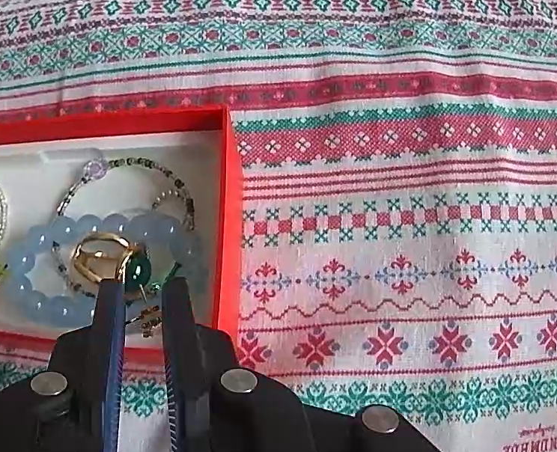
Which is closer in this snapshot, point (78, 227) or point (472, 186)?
point (78, 227)

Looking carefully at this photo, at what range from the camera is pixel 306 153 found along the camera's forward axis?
227 mm

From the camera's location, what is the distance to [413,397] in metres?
0.182

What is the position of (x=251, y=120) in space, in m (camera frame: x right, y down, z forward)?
(-0.013, -0.053, 0.232)

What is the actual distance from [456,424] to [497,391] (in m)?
0.024

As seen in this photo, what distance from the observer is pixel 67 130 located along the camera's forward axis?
0.592 feet

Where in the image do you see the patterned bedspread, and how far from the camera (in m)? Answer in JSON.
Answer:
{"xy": [459, 46], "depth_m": 0.238}

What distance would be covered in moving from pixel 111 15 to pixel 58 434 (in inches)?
9.71

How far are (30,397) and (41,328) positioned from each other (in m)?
0.103

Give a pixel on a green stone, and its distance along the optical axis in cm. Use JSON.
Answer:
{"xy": [141, 270], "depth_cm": 16.1}

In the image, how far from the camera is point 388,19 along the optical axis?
0.251 metres

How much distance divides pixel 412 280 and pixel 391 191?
0.140ft

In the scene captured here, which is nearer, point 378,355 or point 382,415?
point 382,415

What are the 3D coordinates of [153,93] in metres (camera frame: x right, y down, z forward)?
(-0.065, -0.071, 0.231)

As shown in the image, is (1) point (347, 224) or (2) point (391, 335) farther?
(1) point (347, 224)

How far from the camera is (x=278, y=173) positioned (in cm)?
22.5

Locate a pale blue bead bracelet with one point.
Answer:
(40,278)

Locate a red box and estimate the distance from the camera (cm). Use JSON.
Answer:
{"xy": [230, 195], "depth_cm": 17.3}

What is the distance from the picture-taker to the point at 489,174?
210mm

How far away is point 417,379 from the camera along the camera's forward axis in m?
0.183

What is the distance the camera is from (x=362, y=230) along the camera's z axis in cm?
21.0
